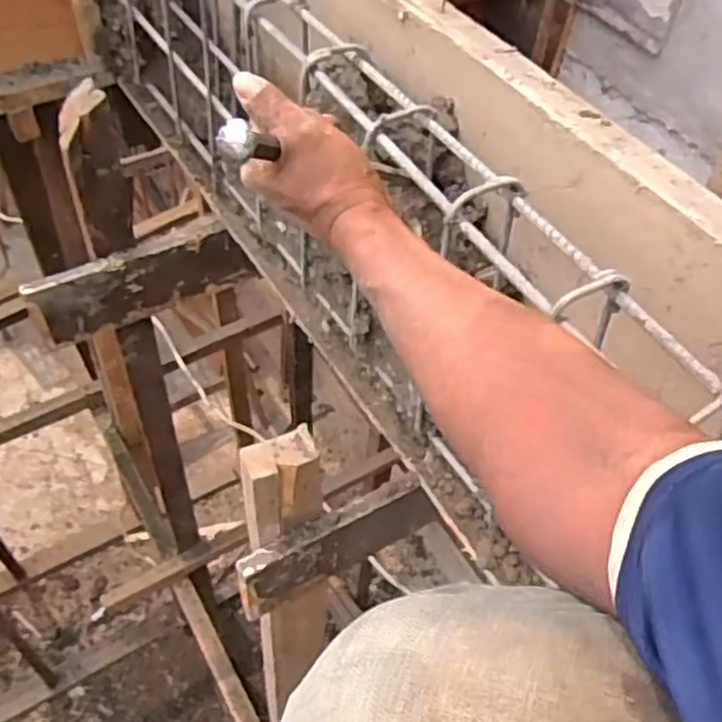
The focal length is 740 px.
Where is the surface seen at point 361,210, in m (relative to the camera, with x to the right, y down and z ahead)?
(0.000, -0.086, 0.423)

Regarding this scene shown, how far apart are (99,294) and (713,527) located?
1075 mm

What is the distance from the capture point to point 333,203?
0.426 meters

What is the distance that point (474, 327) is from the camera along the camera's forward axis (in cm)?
33.5

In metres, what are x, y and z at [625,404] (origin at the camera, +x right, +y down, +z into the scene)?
(0.105, 0.017, 0.292)

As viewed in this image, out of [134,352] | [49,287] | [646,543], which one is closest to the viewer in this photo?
[646,543]

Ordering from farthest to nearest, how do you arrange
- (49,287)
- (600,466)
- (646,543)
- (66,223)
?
(66,223)
(49,287)
(600,466)
(646,543)

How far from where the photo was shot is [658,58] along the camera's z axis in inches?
62.18

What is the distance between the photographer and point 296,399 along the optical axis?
2763 millimetres

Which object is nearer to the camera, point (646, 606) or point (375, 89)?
point (646, 606)

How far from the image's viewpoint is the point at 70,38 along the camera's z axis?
1.352 m

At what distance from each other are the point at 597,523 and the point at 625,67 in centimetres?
166.7

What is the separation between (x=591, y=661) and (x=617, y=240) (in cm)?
58.2

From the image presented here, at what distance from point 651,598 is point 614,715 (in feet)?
0.104

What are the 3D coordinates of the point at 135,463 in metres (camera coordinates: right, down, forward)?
(-0.663, 0.301, 2.166)

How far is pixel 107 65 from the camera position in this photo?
1.365 meters

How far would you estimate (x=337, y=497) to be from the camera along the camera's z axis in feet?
6.888

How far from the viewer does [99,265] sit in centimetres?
111.2

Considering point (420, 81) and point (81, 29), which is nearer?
point (420, 81)

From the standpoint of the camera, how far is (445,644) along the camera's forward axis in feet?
0.630

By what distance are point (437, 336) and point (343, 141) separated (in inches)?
5.96

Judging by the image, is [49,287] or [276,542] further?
[49,287]

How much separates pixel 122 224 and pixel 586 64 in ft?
3.994
